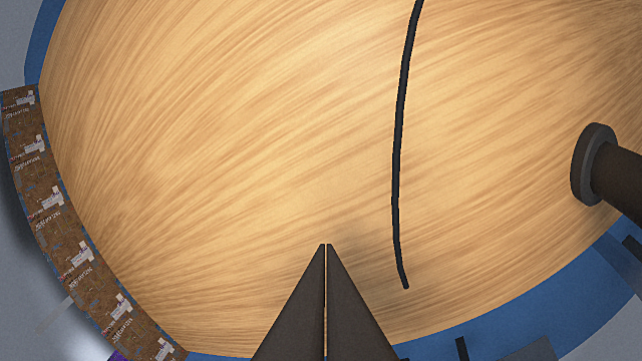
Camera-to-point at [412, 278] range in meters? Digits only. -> 0.205
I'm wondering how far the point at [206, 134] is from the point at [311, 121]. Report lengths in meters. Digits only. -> 0.099
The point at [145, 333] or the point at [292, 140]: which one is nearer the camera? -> point at [292, 140]
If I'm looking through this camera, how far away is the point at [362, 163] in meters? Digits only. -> 0.175
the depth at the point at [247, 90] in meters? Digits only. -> 0.169
